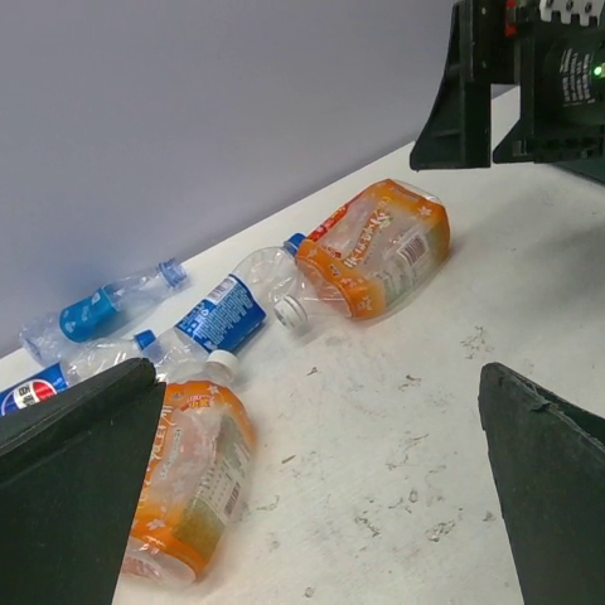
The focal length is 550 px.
Turning the photo 90 degrees so its left edge becomes the bottom, would the white cap seen at x=221, y=366 be above or below the gripper?
Answer:
below
To keep clear of the white cap seen at x=221, y=366, should the operator jog the gripper to the left or right, as seen in the camera image?
Answer:
right
